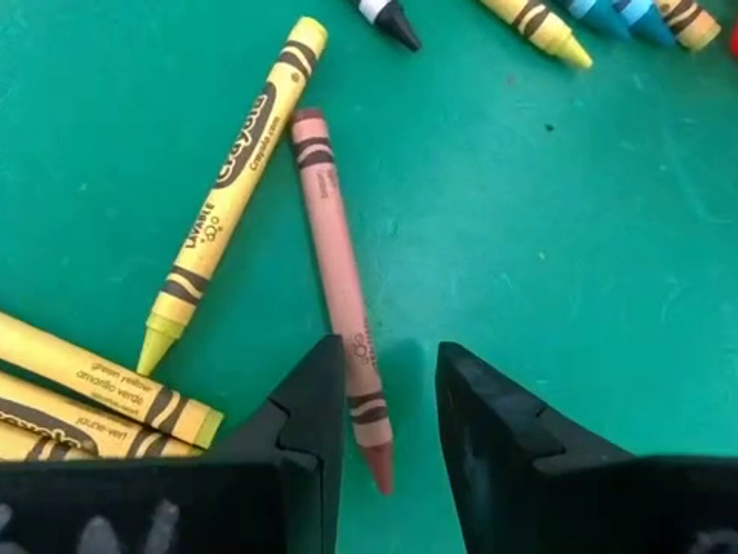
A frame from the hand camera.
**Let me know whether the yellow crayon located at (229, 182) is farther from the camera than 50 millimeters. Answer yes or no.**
yes

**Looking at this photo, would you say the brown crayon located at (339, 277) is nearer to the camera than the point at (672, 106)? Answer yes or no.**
yes

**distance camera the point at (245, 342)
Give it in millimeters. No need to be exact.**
112 millimeters

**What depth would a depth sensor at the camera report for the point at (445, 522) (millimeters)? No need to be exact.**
116 millimeters

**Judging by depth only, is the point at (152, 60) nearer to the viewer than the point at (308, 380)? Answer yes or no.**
no

